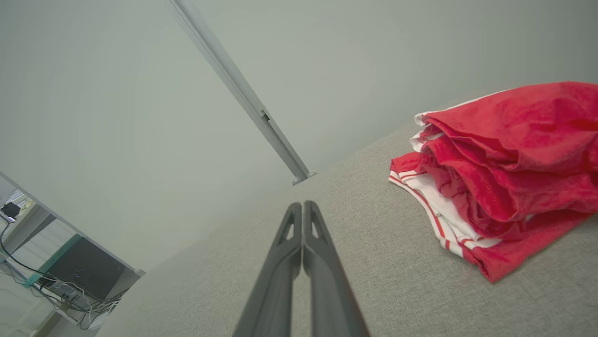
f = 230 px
The range from the camera to the spot at pixel (341, 88) is 674 mm.
The spot at pixel (89, 27) and the spot at pixel (424, 308) differ in depth, and the closer of them is the spot at pixel (424, 308).
The range from the camera to the spot at pixel (496, 41) is 588 mm.
